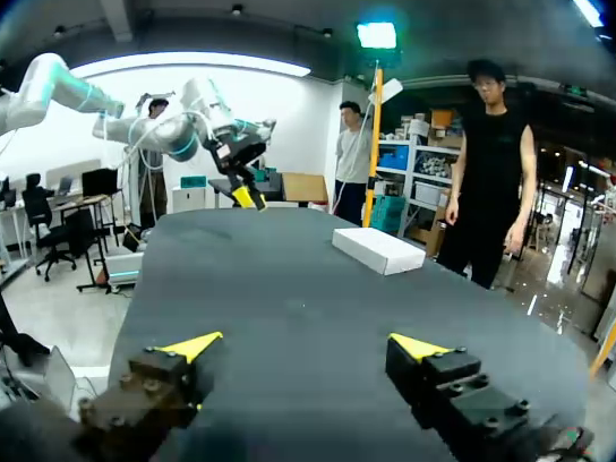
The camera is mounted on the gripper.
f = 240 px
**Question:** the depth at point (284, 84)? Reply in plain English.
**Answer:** About 3.31 m.

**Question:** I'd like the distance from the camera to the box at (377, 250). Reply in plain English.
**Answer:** That's 0.50 m.

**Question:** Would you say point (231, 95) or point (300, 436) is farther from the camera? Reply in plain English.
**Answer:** Point (231, 95) sits farther back.

